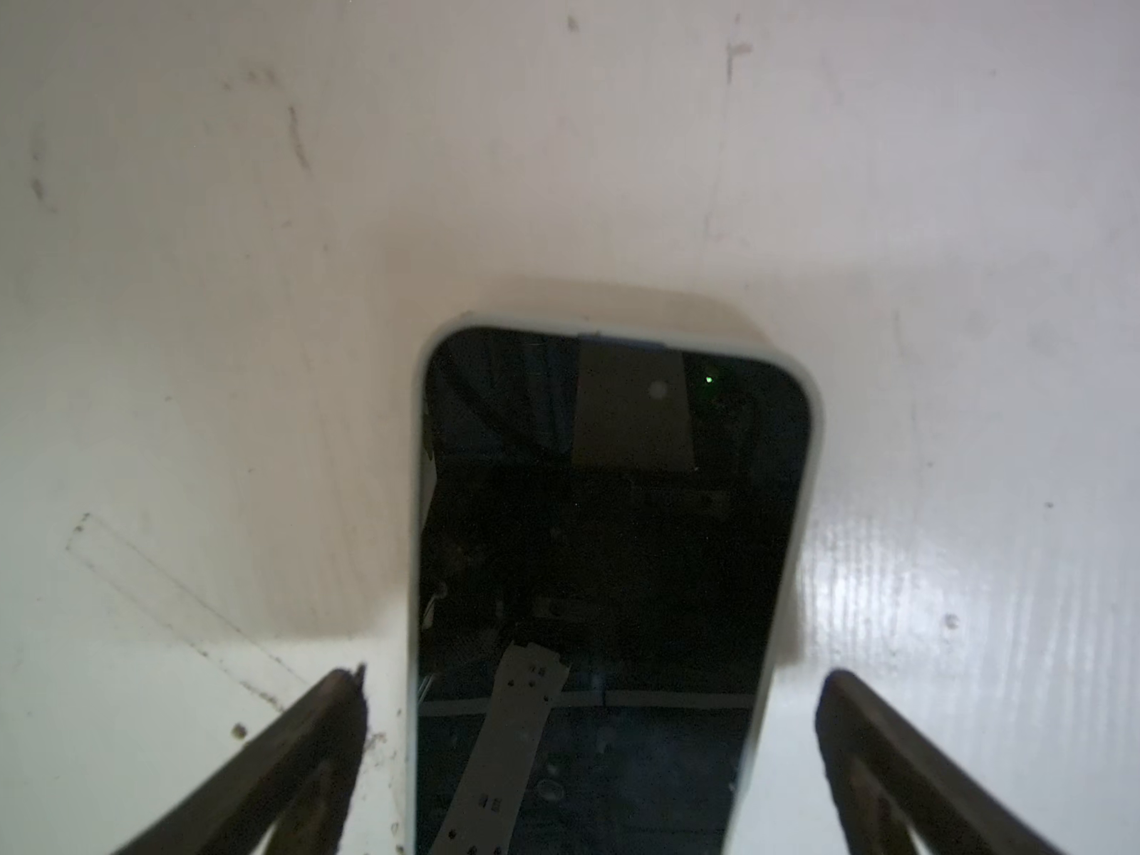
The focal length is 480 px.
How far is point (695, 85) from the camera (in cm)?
8.3
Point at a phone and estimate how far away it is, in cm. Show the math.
Location: (615, 458)
Edges: (416, 588), (777, 601)
Size in pixels = √((777 - 416)² + (601 - 588)²) = 361 px
True size ≈ 7.4 cm
Depth = focal length · true size / size in pixels = 480 · 7.4 / 361 = 9.8 cm
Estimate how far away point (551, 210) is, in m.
0.090
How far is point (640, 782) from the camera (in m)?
0.107
